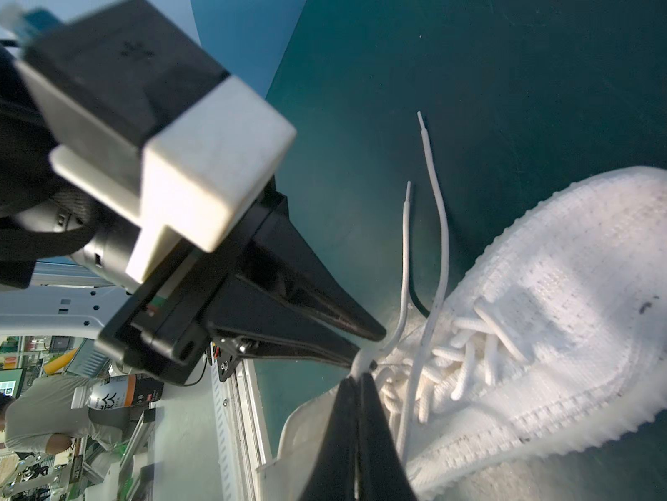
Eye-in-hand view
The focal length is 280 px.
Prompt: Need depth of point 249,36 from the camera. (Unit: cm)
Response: ~49.5 centimetres

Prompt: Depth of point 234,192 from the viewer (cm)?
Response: ~6.5 centimetres

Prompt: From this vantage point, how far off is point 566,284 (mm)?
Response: ~123 millimetres

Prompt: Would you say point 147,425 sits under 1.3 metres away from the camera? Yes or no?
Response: yes

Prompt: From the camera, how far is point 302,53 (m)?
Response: ~0.447 metres

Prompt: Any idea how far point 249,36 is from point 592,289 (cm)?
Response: ~59.7 centimetres

